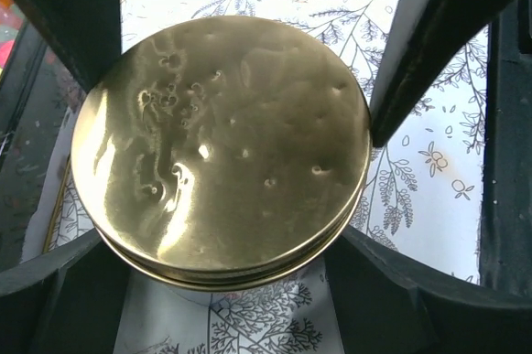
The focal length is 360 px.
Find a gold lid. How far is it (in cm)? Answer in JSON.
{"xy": [222, 142], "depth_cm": 9.4}
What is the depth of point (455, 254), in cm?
14.8
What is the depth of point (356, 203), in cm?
9.0
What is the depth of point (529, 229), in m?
0.155
